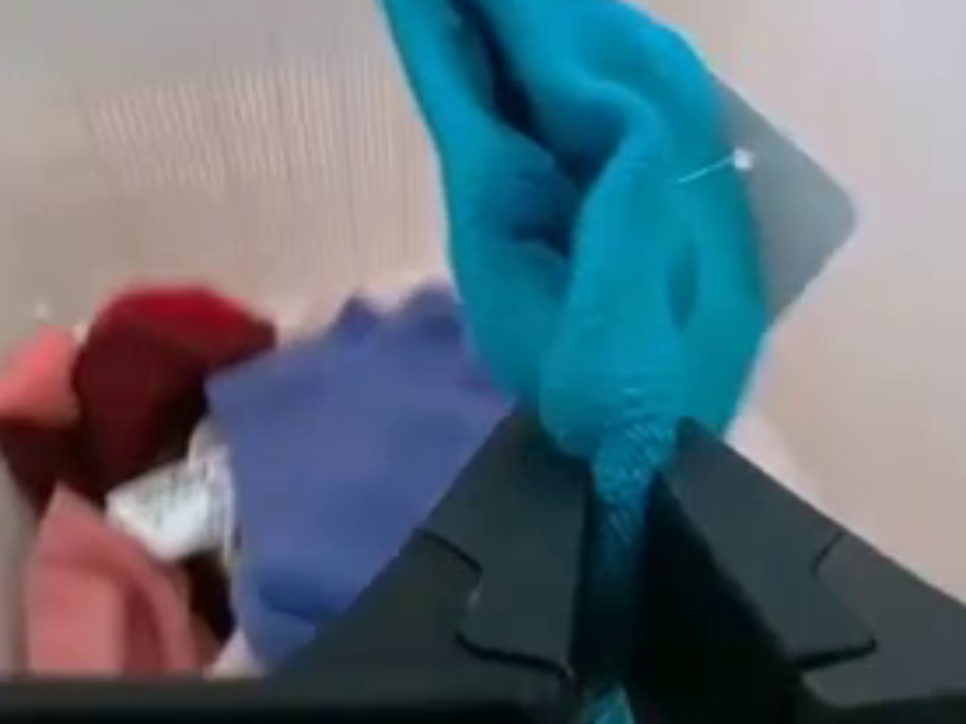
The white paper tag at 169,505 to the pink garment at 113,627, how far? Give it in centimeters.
3.0
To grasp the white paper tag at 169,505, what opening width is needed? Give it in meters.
0.024
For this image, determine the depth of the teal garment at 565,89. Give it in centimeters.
10.8
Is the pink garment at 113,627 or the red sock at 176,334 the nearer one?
pink garment
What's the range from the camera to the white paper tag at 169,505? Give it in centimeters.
26.9
